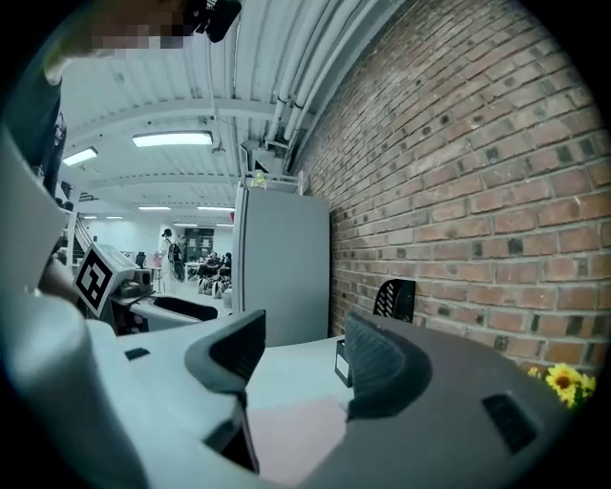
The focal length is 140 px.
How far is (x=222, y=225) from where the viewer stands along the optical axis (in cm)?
354.3

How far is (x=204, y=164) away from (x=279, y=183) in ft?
7.155

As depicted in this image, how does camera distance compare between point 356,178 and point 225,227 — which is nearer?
point 356,178

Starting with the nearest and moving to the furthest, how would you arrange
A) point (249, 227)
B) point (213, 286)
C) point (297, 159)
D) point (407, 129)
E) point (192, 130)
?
1. point (407, 129)
2. point (249, 227)
3. point (192, 130)
4. point (297, 159)
5. point (213, 286)

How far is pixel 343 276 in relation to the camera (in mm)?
824

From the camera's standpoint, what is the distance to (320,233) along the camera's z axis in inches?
33.24

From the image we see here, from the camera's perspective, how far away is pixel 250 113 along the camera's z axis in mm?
1224

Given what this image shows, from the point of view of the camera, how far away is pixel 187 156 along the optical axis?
198.1cm

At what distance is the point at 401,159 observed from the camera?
456mm

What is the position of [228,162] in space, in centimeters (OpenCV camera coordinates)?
(-144.2, -152.1, 235.9)

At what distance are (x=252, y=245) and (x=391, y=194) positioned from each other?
681 mm

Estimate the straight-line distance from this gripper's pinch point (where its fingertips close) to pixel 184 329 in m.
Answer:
0.077

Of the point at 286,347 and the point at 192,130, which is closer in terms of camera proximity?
the point at 286,347

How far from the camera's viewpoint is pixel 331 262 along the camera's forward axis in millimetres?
956

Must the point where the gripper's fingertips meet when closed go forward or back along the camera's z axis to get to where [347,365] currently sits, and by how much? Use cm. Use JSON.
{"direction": "forward", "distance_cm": 22.4}

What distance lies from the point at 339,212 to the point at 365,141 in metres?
0.436

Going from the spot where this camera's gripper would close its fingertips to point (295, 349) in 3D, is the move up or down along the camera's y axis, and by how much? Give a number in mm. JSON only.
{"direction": "down", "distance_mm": 390}

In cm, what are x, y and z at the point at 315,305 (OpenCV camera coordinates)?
(6.5, 36.5, 80.0)

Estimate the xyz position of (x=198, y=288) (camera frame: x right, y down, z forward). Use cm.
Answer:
(-266.3, 116.2, 304.7)

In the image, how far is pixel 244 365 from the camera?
0.201ft

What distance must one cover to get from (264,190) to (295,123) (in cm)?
106.3

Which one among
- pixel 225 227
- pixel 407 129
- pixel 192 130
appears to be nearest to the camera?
pixel 407 129

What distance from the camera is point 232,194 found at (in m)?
3.277

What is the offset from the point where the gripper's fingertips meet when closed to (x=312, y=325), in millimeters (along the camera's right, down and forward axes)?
(56, 436, 677)

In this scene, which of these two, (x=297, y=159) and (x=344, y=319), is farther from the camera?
(x=297, y=159)

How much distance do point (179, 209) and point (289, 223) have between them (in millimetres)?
4128

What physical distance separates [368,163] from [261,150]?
5.544 feet
